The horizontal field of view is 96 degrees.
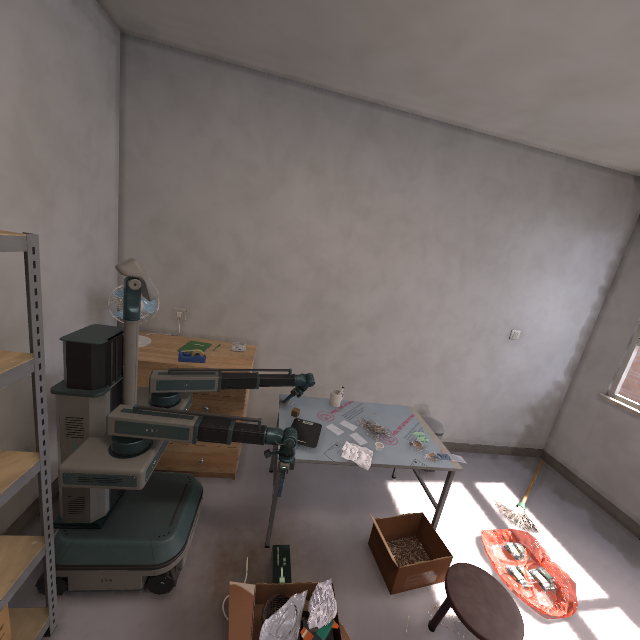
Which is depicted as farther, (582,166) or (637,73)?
(582,166)

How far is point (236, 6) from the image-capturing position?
1.305 meters

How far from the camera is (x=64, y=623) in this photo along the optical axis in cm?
113.0

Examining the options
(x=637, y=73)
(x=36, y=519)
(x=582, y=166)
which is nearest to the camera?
(x=637, y=73)

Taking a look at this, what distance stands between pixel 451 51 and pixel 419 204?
0.866 metres

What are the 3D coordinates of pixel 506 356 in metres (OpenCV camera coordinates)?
(1.648, 0.323, 2.517)

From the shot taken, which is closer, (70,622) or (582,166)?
(70,622)

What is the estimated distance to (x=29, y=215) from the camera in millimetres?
1223

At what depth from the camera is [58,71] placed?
126.6 cm

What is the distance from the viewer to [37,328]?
82.4 centimetres

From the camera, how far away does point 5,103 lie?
3.476 feet

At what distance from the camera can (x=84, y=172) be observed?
1510mm

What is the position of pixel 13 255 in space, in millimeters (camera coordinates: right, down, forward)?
(-1266, -266, 1176)

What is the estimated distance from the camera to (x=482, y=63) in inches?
54.32

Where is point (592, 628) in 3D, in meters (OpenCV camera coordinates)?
(1.381, 1.563, 1.443)

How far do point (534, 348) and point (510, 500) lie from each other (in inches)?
49.86

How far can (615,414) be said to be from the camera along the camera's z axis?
7.565 ft

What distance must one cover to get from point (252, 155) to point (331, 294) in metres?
1.079

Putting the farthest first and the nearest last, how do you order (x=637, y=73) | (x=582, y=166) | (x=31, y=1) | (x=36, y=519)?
(x=582, y=166) > (x=36, y=519) > (x=637, y=73) > (x=31, y=1)

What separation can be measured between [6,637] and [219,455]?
996 mm

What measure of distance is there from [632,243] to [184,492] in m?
3.731

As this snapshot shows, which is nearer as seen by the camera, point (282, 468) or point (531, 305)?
point (282, 468)

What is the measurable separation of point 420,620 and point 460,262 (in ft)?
7.126
